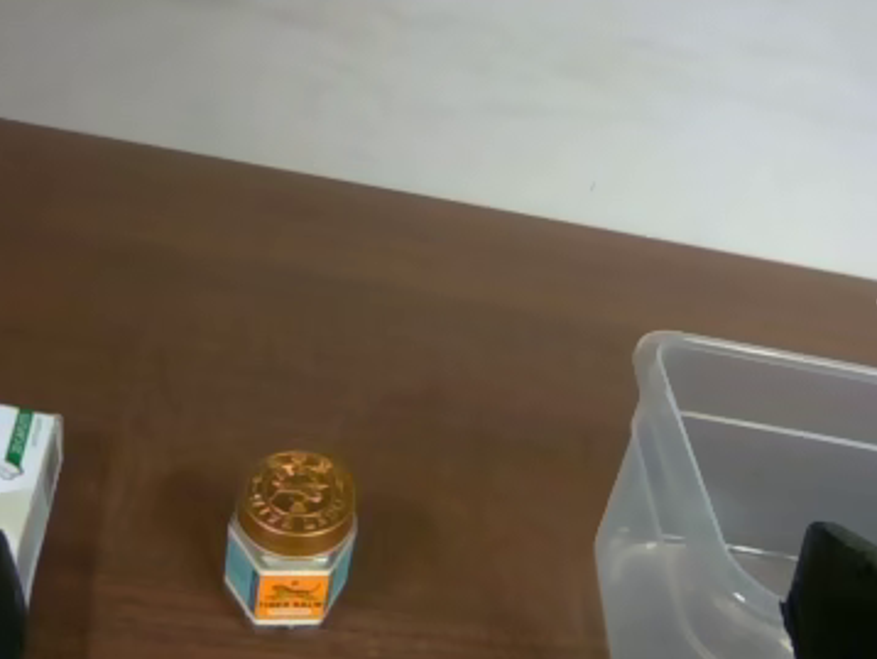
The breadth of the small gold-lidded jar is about 0.041 m.
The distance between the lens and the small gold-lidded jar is 0.255 m.
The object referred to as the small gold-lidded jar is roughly 0.059 m long.
